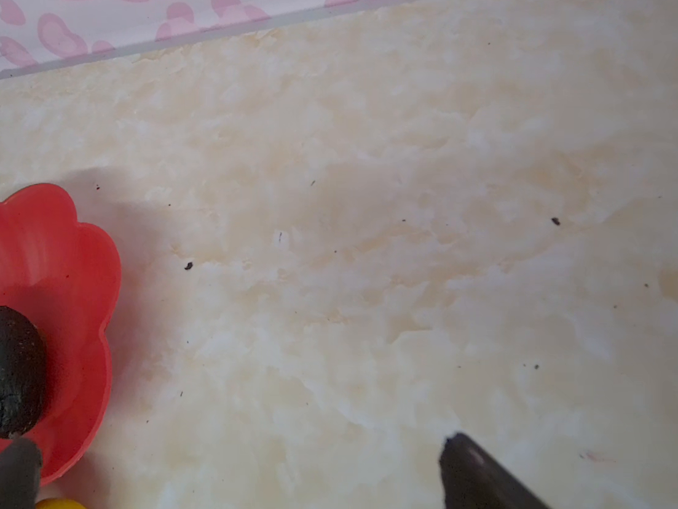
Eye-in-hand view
Which is the far one, point (315, 42) or point (663, 83)? Answer: Point (315, 42).
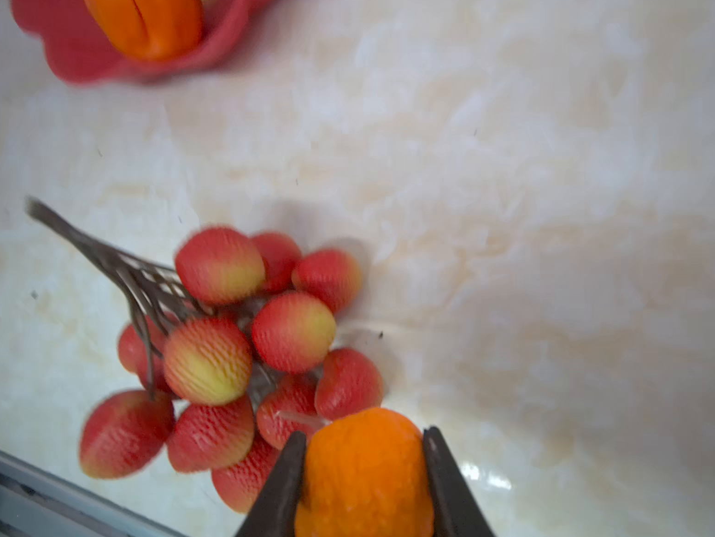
Which is the far one, point (517, 92) or point (182, 82)? Answer: Point (182, 82).
